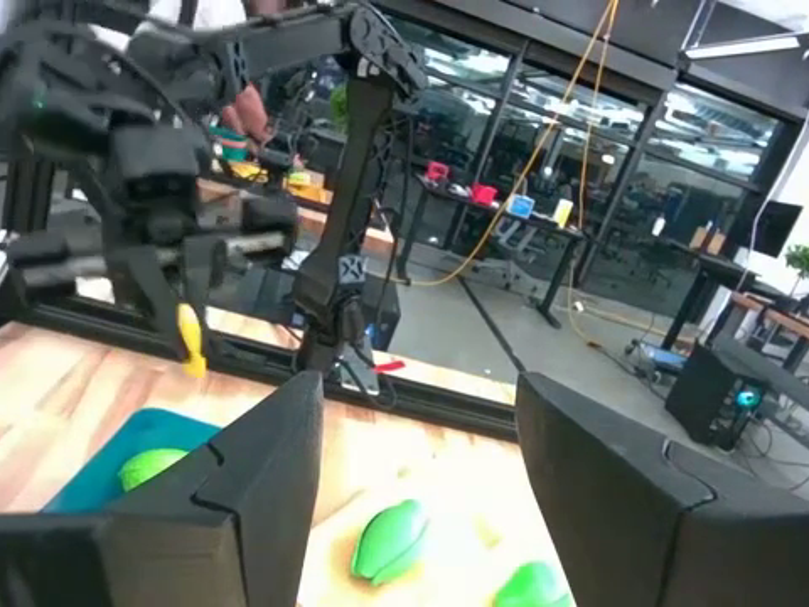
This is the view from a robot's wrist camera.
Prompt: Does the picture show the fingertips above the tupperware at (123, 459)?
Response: Yep.

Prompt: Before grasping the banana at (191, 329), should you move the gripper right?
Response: nope

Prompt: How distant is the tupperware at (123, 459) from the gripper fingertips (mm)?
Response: 397 millimetres away.

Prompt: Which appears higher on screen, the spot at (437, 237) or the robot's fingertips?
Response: In the picture, the spot at (437, 237) appears higher than the robot's fingertips.

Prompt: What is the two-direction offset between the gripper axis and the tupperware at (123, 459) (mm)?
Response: It's 213 millimetres left and 210 millimetres down.

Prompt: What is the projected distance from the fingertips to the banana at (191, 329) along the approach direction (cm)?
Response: Close to 21.9 centimetres.

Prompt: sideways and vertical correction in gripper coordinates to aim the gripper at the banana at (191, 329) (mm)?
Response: It's 130 millimetres left and 81 millimetres down in the gripper's frame.

